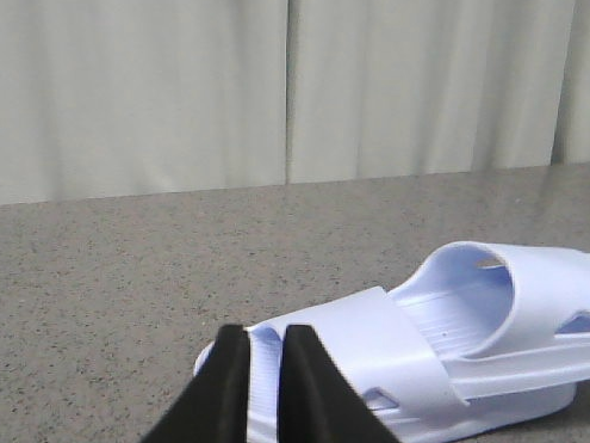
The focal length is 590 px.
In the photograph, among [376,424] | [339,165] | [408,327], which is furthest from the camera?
[339,165]

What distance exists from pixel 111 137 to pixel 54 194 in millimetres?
82

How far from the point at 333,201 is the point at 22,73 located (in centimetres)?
33.8

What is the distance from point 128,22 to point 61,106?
0.105 metres

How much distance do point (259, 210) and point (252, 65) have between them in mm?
154

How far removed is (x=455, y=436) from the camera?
0.336 m

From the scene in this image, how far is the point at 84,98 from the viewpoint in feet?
1.871

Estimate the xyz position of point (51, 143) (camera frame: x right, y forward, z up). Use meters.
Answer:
(-0.242, 0.575, 0.077)

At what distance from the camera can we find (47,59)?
0.544 meters

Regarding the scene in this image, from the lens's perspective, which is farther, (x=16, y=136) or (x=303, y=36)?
(x=303, y=36)

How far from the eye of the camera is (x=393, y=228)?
0.597 m

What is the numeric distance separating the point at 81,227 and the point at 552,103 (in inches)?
24.02

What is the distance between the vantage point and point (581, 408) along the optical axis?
379mm

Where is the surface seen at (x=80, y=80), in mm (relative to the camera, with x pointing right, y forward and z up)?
(-209, 562, 137)

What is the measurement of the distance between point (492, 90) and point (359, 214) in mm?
273

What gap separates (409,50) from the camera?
68.6 centimetres

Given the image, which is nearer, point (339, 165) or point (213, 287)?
point (213, 287)

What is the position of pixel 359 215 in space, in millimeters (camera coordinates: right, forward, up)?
(68, 621, 6)

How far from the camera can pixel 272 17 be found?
23.47 inches

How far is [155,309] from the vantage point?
43.3cm

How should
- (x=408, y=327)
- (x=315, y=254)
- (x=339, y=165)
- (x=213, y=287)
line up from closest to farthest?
1. (x=408, y=327)
2. (x=213, y=287)
3. (x=315, y=254)
4. (x=339, y=165)

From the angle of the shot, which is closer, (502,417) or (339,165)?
(502,417)

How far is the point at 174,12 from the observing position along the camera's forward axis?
0.564 m
